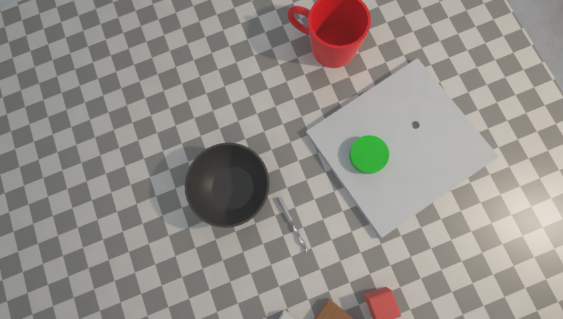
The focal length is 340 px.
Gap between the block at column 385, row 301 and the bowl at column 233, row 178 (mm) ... 167 mm
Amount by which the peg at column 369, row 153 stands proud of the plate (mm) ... 14 mm
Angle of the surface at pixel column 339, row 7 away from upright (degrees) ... 6°
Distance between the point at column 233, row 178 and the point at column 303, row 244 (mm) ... 130 mm
